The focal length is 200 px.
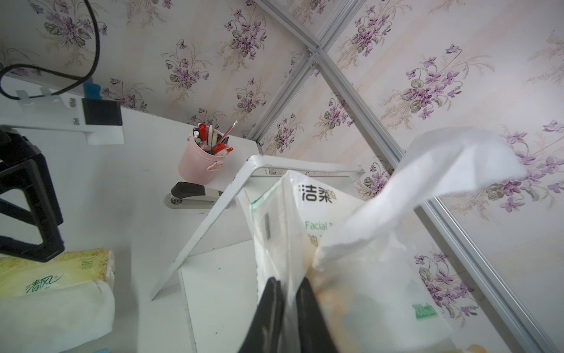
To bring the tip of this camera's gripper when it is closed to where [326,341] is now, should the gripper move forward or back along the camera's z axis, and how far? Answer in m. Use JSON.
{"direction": "back", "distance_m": 0.033}

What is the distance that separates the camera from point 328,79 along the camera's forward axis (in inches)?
24.17

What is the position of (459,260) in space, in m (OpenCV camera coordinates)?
(0.328, 0.148, 0.369)

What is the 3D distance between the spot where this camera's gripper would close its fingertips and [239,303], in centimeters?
22.1

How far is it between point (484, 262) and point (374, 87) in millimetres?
401

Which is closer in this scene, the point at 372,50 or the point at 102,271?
the point at 102,271

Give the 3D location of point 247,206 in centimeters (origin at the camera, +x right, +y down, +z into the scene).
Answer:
(-2.9, 2.2, 15.5)

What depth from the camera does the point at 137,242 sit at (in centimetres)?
37.8

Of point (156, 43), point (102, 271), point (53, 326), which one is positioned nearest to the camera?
point (53, 326)

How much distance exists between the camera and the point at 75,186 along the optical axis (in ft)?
1.21

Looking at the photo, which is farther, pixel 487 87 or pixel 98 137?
pixel 487 87

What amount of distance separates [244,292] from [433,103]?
1.624 ft

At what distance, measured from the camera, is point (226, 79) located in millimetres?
631

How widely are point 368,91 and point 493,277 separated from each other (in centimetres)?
42.6

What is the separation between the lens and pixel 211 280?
0.27 meters

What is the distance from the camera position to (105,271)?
300mm

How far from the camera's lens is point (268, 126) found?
798mm

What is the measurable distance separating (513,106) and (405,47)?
237 mm

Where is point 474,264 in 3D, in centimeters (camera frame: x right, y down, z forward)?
(31.7, 13.7, 32.8)

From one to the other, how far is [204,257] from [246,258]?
67 mm

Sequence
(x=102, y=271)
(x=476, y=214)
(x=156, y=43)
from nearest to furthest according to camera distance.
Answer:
(x=102, y=271) → (x=476, y=214) → (x=156, y=43)

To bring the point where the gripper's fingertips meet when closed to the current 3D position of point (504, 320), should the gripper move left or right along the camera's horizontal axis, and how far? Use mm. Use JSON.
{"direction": "right", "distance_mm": 332}

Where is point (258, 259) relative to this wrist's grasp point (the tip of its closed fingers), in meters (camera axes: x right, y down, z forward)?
(-0.015, -0.007, 0.016)

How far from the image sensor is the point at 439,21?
420 millimetres

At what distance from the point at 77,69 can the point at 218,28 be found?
0.36 m

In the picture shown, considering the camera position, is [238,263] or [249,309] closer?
[249,309]

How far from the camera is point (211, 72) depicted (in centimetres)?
59.8
